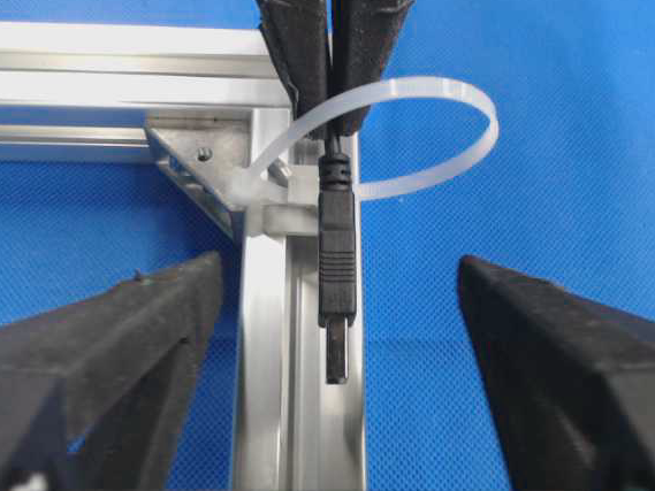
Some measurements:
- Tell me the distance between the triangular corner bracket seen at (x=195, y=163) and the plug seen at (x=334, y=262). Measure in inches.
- 2.2 in
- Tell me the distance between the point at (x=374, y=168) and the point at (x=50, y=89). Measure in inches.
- 3.8 in
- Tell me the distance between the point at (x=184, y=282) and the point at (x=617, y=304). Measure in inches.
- 5.4 in
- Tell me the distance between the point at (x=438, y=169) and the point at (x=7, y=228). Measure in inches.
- 4.9 in
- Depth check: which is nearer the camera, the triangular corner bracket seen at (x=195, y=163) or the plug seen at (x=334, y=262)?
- the plug
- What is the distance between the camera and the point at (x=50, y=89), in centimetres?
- 20.0 cm
